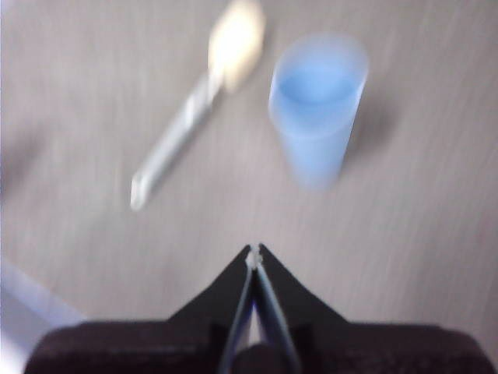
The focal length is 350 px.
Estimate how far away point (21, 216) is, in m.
0.45
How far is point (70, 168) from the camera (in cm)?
48.2
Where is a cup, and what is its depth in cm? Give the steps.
Position in the image: (319, 79)
Endpoints: (270, 95), (353, 119)
Size in pixels = sqrt((353 - 270)^2 + (119 - 95)^2) = 86 px
Actual size: about 8.0 cm
Distance from the camera = focal length * actual size / size in pixels = 350 * 8.0 / 86 = 32.6 cm
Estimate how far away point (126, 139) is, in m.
0.49
